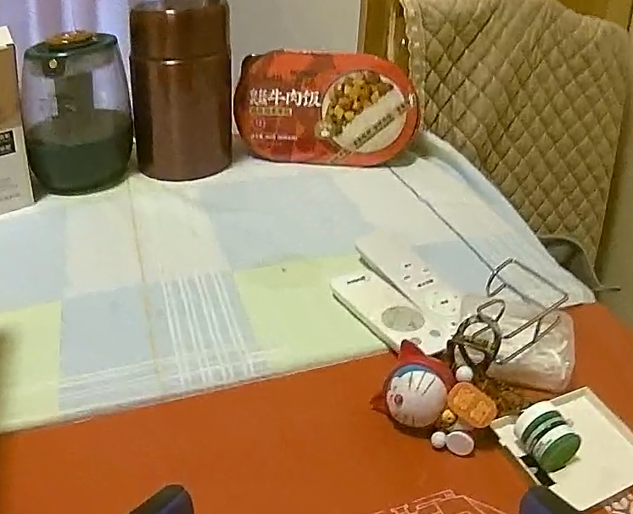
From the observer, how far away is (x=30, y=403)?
15.54 inches

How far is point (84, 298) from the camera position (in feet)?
1.646

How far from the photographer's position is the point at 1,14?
1.308 metres

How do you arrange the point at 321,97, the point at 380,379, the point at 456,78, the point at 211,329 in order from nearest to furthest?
the point at 380,379, the point at 211,329, the point at 321,97, the point at 456,78

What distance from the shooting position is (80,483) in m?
0.342

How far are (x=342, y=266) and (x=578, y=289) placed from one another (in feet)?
0.695

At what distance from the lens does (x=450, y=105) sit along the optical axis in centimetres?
82.9

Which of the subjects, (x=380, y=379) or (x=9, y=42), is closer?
(x=380, y=379)

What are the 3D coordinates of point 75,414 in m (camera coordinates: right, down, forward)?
(-0.161, 0.100, 0.391)

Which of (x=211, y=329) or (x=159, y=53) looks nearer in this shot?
(x=211, y=329)

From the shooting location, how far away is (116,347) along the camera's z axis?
0.451 metres

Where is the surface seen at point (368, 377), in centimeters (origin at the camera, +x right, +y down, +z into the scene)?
(3.6, 8.3, 43.0)

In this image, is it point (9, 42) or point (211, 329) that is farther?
point (9, 42)

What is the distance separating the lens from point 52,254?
559mm

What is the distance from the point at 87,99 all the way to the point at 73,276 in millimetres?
205

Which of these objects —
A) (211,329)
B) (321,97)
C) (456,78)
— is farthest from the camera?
(456,78)

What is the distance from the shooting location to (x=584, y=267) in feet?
3.156

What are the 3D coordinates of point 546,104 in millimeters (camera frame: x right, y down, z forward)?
(336, -234, 884)

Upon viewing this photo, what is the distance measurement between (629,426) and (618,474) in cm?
5.1

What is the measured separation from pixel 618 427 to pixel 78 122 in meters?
0.575

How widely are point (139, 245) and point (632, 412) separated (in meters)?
0.441

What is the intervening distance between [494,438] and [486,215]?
1.029 ft

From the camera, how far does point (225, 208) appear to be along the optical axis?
0.641 metres
